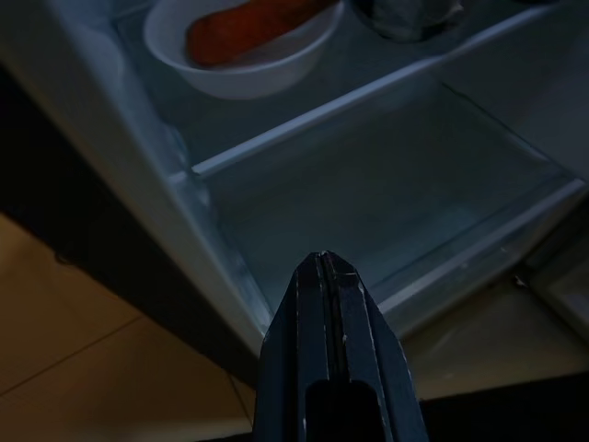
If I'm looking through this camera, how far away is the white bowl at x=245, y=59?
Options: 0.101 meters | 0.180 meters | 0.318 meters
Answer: 0.318 meters
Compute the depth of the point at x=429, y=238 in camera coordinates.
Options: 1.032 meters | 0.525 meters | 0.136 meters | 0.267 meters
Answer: 0.525 meters
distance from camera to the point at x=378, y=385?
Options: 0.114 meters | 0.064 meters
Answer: 0.064 meters
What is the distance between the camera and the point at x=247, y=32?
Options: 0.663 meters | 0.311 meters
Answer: 0.311 meters
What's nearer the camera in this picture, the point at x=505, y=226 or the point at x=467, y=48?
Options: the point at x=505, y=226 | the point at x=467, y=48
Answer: the point at x=467, y=48
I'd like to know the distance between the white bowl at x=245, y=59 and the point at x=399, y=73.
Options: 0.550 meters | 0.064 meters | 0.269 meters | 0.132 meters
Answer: 0.132 meters
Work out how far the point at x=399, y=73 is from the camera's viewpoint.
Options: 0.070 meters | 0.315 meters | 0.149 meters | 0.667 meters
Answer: 0.315 meters
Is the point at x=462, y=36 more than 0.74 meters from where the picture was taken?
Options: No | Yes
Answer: No
